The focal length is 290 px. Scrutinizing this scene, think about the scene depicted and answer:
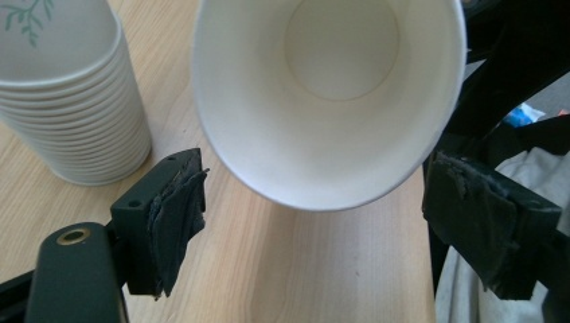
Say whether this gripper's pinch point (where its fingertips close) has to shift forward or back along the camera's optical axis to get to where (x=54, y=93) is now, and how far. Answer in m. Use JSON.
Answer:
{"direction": "forward", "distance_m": 0.018}

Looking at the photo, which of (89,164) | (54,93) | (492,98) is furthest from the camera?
(492,98)

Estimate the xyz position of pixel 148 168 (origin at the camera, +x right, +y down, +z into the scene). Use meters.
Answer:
(-0.104, 0.005, 0.222)

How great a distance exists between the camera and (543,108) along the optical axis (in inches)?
58.89

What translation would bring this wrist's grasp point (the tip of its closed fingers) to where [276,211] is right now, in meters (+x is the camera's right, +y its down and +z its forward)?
(-0.016, 0.032, 0.114)

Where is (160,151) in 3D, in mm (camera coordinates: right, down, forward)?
(-98, -8, 231)

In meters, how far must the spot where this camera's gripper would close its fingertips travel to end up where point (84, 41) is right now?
0.114

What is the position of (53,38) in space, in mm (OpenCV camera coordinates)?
(-93, -49, 116)

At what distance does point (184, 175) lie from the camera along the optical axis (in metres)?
0.088

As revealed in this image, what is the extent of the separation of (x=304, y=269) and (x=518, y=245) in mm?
160

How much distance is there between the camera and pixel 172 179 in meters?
0.081

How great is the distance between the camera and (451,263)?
240mm

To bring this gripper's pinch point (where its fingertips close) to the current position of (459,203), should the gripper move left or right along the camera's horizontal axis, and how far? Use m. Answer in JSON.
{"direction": "right", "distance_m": 0.041}

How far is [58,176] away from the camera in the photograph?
20.3 centimetres

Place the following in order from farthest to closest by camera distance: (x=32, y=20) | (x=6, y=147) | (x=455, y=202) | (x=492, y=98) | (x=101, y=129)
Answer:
(x=492, y=98), (x=6, y=147), (x=101, y=129), (x=32, y=20), (x=455, y=202)

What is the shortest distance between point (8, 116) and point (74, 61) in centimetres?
5.0

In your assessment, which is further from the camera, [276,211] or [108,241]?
[276,211]

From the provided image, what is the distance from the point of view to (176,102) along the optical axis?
25.6 centimetres

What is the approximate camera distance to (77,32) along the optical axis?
0.122m

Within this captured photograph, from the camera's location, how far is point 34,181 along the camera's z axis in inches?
7.84

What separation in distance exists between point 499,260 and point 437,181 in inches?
1.15

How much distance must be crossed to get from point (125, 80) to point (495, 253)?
0.182 m

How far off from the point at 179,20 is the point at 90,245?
12.05 inches

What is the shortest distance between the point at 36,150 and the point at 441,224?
0.696ft

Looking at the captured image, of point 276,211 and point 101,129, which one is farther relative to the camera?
point 276,211

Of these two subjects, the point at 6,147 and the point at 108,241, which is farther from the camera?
the point at 6,147

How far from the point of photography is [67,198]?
198mm
